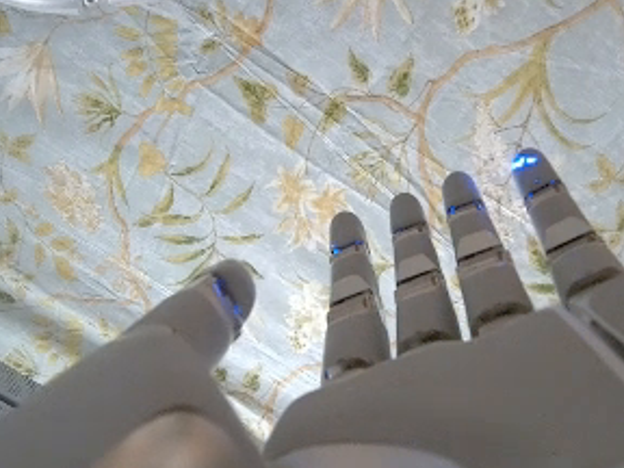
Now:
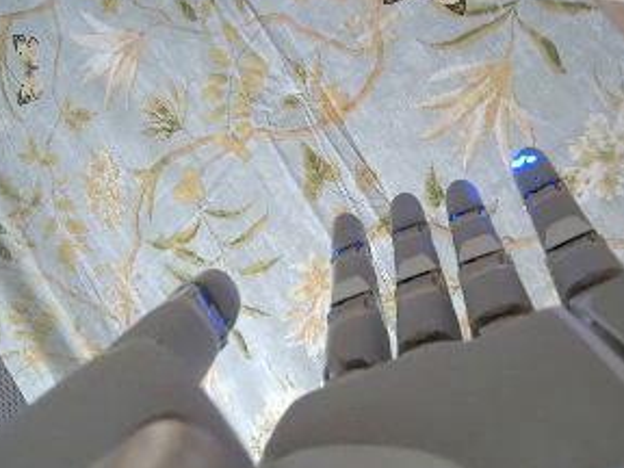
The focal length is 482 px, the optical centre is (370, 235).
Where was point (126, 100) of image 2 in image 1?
[58, 109]
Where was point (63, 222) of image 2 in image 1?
[49, 244]
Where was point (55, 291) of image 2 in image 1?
[69, 306]
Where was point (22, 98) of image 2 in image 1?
out of view
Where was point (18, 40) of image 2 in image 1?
out of view
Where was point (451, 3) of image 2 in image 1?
out of view
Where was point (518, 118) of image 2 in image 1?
out of view
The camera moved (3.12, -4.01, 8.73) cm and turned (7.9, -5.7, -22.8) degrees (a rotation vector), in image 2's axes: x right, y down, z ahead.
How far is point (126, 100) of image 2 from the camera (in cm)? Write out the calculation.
Same point in image 1: (58, 109)
Lens distortion: small, but non-square pixels can throw off triangulation
Depth ≈ 58.1 cm
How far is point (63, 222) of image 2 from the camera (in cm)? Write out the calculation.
Same point in image 1: (49, 244)
Lens distortion: small
Without the rotation = (49, 244) rotated by (-7.9, 5.7, 22.8) degrees = (122, 198)
Parallax in x = 122 - 63 = 59 px
Pixels from centre = 122 - 370 = -248 px
Depth = (focal length × move right - pixels from centre × move ahead) / parallax = (482 × 3.12 - (-248) × 8.73) / 59 = (1503.84 - (-2165.04)) / 59 = 3668.88 / 59 = 62.2 cm
